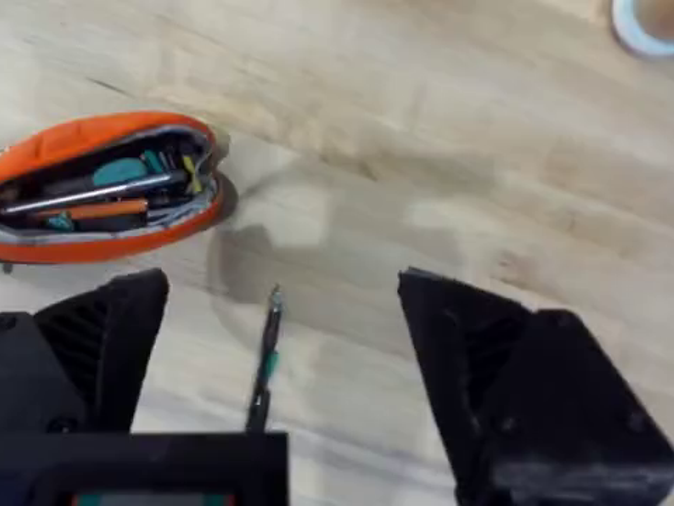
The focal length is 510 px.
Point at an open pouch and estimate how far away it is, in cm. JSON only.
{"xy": [72, 189], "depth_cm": 39.3}
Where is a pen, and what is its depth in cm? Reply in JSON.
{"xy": [266, 357], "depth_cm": 43.8}
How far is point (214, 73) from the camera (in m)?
0.420
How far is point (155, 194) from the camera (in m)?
0.394
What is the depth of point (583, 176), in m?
0.435
